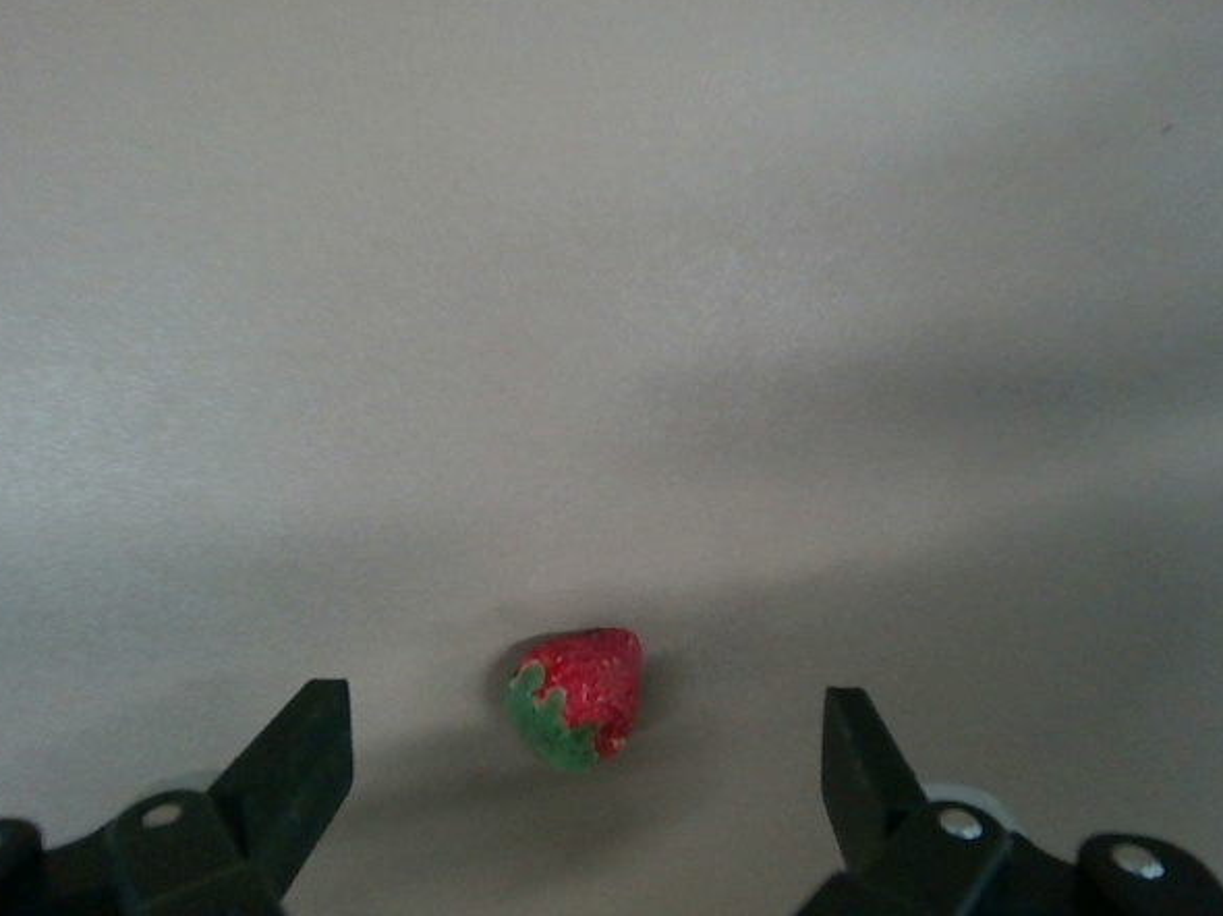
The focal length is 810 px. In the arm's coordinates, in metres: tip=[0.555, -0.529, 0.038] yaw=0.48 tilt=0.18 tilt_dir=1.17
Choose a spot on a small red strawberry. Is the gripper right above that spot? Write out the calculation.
Small red strawberry: pixel (571, 697)
Where the gripper would land: (582, 702)
Error right in the picture ≈ -0.003 m
Error up in the picture ≈ 0.001 m
Picture right, in the arm's axes = (cos(yaw), sin(yaw)) = (cos(0.48), sin(0.48)) = (0.887, 0.462)
Picture up, in the arm's axes = (-sin(yaw), cos(yaw)) = (-0.462, 0.887)
Move = error right × picture right + error up × picture up = -0.003 × (0.887, 0.462) + 0.001 × (-0.462, 0.887) = (-0.003, 0.000) m
Target = tip + move = (0.555, -0.529) + (-0.003, 0.000) = (0.552, -0.529) m
Length of the move = √((-0.003)² + 0.000²) = 0.003 m
Lined up (within 0.02 m)? 0.003 < 0.02, so yes
